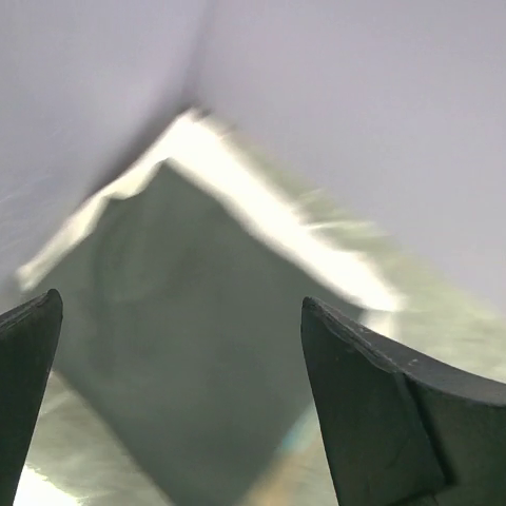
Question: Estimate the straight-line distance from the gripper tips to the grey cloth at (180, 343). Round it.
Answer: 7 inches.

